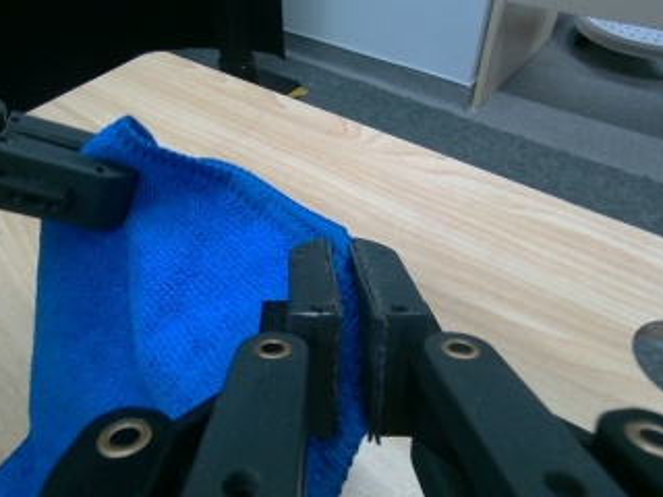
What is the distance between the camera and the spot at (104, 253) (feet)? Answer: From where the picture was taken, the spot at (104, 253) is about 0.5 feet away.
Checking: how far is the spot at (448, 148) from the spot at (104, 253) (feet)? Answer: The spot at (448, 148) and the spot at (104, 253) are 4.2 feet apart.
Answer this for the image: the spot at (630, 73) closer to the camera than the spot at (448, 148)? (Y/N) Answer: N
